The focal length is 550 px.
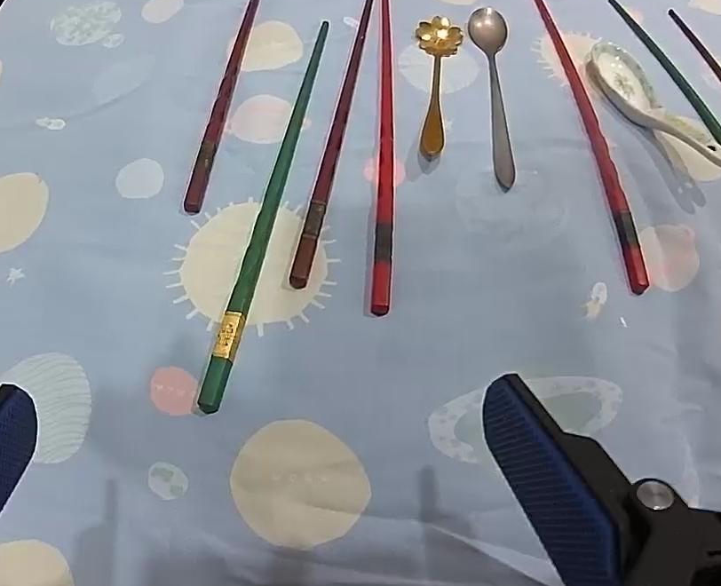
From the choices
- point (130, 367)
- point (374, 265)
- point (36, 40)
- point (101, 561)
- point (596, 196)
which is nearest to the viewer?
point (101, 561)

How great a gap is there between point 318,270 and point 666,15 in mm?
339

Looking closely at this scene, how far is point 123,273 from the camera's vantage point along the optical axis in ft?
0.72

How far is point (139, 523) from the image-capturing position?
6.68 inches

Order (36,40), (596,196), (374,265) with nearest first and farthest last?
(374,265)
(596,196)
(36,40)

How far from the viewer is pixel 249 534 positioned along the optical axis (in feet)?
0.57

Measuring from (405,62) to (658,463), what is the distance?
0.24m

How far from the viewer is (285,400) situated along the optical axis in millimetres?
198

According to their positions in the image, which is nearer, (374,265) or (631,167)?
(374,265)

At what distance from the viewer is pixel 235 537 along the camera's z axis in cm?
17.2

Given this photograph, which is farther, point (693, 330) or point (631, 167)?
point (631, 167)

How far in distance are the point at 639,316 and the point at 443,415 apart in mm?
99

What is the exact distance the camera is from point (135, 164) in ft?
0.82

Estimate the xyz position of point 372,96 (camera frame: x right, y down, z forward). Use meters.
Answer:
(0.009, -0.104, 0.279)

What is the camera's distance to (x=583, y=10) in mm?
328

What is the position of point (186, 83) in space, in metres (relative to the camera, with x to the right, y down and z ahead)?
(-0.096, -0.118, 0.279)

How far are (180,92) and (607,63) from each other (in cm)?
25.8

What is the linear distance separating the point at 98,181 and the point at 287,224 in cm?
10.0

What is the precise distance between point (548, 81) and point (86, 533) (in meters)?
0.32

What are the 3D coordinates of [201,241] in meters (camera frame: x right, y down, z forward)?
(-0.069, -0.022, 0.231)

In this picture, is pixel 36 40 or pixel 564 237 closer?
pixel 564 237

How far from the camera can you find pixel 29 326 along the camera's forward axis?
204mm

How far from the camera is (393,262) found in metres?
0.23
